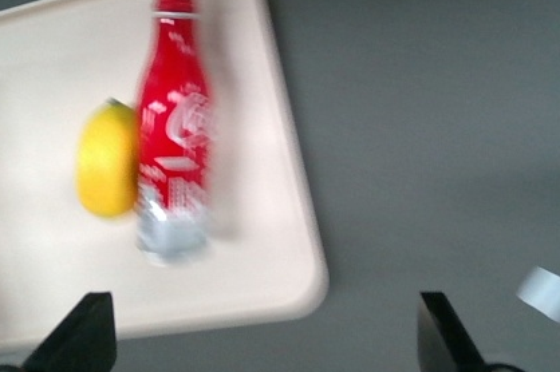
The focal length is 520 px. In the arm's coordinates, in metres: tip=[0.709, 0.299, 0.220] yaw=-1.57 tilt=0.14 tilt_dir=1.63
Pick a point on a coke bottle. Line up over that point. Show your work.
Coke bottle: pixel (174, 125)
Spot straight below the gripper: (324, 154)
Error right in the picture ≈ -0.095 m
Error up in the picture ≈ 0.029 m
Picture right, in the arm's axes = (cos(yaw), sin(yaw)) = (cos(-1.57), sin(-1.57)) = (0.001, -1.000)
Picture up, in the arm's axes = (-sin(yaw), cos(yaw)) = (1.000, 0.001)
Move = error right × picture right + error up × picture up = -0.095 × (0.001, -1.000) + 0.029 × (1.000, 0.001) = (0.029, 0.095) m
Goal = tip + move = (0.709, 0.299) + (0.029, 0.095) = (0.738, 0.394) m
Length of the move = √(0.029² + 0.095²) = 0.099 m
Lined up before the move (within 0.02 m)? 0.099 ≥ 0.02, so no
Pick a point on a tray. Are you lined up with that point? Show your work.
Tray: pixel (18, 86)
Spot straight below the gripper: (324, 154)
Error right in the picture ≈ -0.241 m
Error up in the picture ≈ 0.054 m
Picture right, in the arm's axes = (cos(yaw), sin(yaw)) = (cos(-1.57), sin(-1.57)) = (0.001, -1.000)
Picture up, in the arm's axes = (-sin(yaw), cos(yaw)) = (1.000, 0.001)
Move = error right × picture right + error up × picture up = -0.241 × (0.001, -1.000) + 0.054 × (1.000, 0.001) = (0.054, 0.241) m
Goal = tip + move = (0.709, 0.299) + (0.054, 0.241) = (0.763, 0.540) m
Length of the move = √(0.054² + 0.241²) = 0.247 m
Lined up (within 0.02 m)? 0.247 ≥ 0.02, so no
